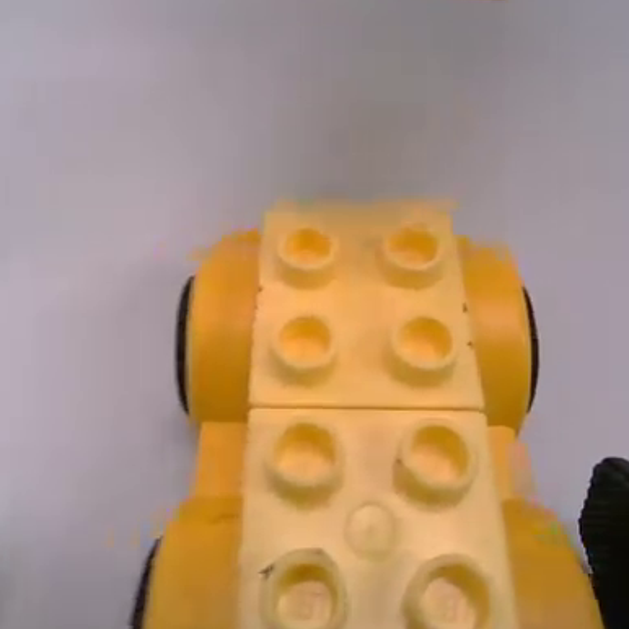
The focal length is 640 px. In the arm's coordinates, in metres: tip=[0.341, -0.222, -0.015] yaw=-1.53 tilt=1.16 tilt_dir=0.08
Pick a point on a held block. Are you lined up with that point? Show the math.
Held block: at (372, 528)
Going straight down, the gripper lands at: (287, 497)
Gap right in the picture ~ 0.011 m
Gap up in the picture ~ -0.009 m
Picture right, in the arm's axes = (cos(yaw), sin(yaw)) = (cos(-1.53), sin(-1.53)) = (0.041, -0.999)
Picture up, in the arm's axes = (-sin(yaw), cos(yaw)) = (0.999, 0.041)
Move = gap right * picture right + gap up * picture up = 0.011 * (0.041, -0.999) + (-0.009) * (0.999, 0.041) = (-0.009, -0.011) m
Goal = tip + move = (0.341, -0.222) + (-0.009, -0.011) = (0.332, -0.233) m
Length of the move = sqrt((-0.009)**2 + (-0.011)**2) = 0.014 m
Lined up (within 0.02 m)? 0.014 < 0.02, so yes
